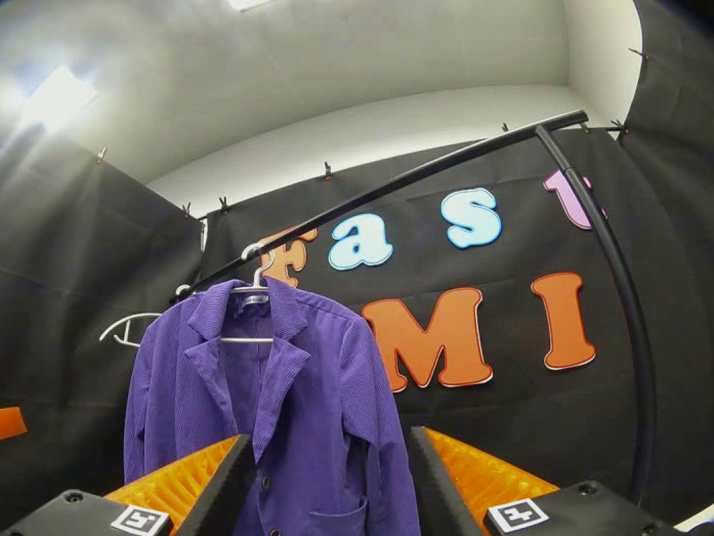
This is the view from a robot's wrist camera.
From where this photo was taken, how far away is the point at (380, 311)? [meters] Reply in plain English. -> 1.04 m from the camera.
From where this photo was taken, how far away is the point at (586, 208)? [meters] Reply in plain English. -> 0.32 m from the camera.
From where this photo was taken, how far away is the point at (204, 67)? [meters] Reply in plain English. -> 1.64 m from the camera.
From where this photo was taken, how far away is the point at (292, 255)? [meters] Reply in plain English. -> 1.29 m from the camera.
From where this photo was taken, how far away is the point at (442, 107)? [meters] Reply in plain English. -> 2.00 m from the camera.
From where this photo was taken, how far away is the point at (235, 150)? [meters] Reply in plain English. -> 2.50 m from the camera.
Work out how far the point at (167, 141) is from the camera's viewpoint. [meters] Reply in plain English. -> The point at (167, 141) sits about 2.29 m away.
